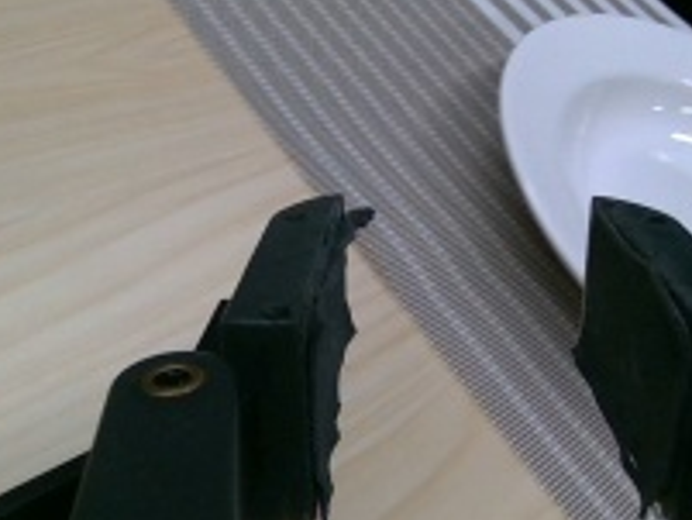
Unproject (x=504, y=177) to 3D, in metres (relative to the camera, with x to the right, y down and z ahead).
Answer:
(0.064, -0.033, 0.294)

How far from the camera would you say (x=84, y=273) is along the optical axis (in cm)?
21.5

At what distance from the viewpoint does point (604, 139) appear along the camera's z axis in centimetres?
31.4

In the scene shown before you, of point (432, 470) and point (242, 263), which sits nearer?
point (432, 470)

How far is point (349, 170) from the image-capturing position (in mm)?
270

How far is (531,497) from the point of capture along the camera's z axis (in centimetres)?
21.5

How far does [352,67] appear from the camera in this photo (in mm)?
305

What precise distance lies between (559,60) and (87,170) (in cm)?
18.4

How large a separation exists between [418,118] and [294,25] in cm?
6.6

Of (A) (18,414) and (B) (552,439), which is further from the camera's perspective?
(B) (552,439)

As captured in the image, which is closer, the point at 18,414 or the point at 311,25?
the point at 18,414

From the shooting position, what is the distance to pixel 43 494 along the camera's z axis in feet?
0.218

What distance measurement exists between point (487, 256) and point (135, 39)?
150mm

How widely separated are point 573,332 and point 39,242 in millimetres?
172

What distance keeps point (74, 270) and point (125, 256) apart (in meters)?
0.015

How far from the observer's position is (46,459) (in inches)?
7.23

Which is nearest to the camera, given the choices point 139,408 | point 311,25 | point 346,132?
point 139,408

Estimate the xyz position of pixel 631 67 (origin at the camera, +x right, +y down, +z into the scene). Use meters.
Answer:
(0.126, -0.085, 0.316)

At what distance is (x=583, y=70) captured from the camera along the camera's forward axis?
0.301 metres

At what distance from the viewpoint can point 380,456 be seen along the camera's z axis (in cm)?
20.9

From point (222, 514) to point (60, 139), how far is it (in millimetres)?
209

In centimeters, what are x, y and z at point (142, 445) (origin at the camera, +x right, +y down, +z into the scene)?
(-1.6, 1.5, 6.2)

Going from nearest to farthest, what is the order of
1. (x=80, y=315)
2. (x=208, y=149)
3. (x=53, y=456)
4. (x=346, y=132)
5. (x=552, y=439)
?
(x=53, y=456)
(x=80, y=315)
(x=552, y=439)
(x=208, y=149)
(x=346, y=132)
